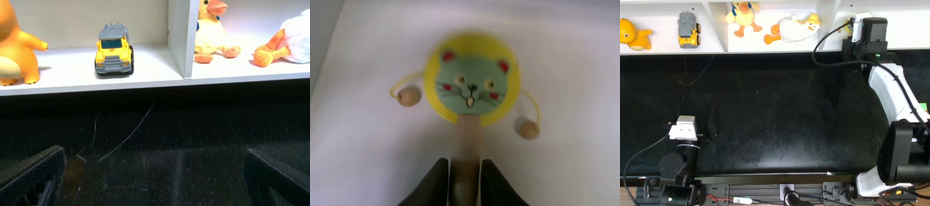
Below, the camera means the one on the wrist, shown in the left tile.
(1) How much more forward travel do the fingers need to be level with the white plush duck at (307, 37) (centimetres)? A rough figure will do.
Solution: Around 25 cm forward.
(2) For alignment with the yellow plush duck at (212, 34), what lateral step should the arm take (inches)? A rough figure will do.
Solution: 4 in right.
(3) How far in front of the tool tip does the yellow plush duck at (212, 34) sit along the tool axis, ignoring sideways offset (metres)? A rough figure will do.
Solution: 0.31 m along the approach axis.
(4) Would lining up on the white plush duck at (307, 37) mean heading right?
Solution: Yes.
